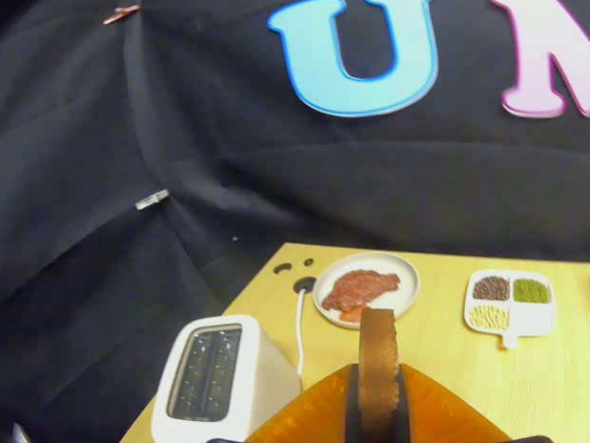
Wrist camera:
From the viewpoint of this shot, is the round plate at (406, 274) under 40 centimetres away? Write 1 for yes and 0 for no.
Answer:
0
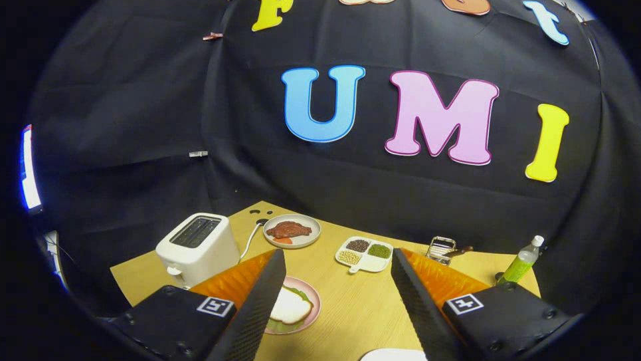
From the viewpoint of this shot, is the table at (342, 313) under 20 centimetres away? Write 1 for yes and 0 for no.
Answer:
0
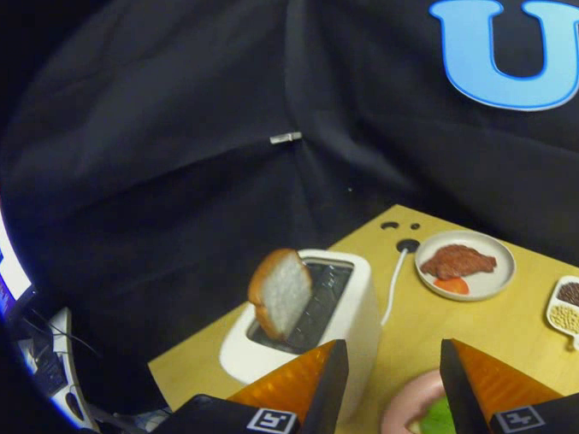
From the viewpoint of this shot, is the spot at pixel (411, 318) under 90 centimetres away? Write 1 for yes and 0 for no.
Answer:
1
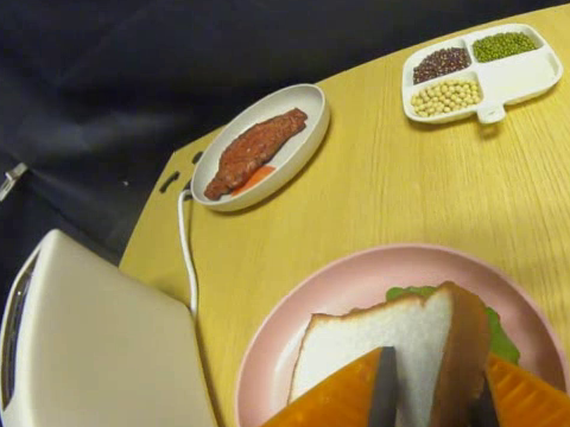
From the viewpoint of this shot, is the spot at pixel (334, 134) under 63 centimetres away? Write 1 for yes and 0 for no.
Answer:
1
